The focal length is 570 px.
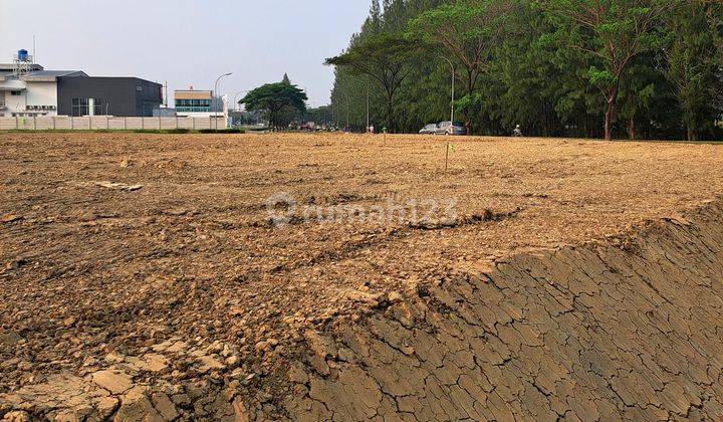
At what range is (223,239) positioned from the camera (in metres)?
6.23

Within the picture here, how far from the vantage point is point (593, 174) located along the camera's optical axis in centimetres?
1332

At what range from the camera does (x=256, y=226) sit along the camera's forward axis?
695 centimetres

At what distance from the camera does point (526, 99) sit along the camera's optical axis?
44.3 meters

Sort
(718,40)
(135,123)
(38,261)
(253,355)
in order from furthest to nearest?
(135,123), (718,40), (38,261), (253,355)

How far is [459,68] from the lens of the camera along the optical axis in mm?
52500

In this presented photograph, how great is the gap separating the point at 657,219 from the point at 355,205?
4187mm

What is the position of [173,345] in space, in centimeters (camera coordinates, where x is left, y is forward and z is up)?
(121, 364, -86)

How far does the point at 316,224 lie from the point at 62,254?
284cm

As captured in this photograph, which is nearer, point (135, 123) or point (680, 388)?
point (680, 388)

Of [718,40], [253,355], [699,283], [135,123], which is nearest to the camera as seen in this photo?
[253,355]

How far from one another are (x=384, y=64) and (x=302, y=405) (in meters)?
58.9

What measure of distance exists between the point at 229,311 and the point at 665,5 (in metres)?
32.9

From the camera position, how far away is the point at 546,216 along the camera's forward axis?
7.73 meters

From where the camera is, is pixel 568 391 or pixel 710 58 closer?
pixel 568 391

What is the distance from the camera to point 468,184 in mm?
11258

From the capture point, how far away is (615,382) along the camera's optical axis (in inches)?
181

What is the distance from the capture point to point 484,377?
400 cm

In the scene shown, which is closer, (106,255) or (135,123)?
(106,255)

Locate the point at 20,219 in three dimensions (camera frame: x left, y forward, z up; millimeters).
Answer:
(4104, 6844, -103)

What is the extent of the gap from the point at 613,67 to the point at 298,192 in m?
29.2

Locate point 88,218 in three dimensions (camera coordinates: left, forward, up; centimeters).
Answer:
(337, 702, -9)

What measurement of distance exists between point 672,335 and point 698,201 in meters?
4.75
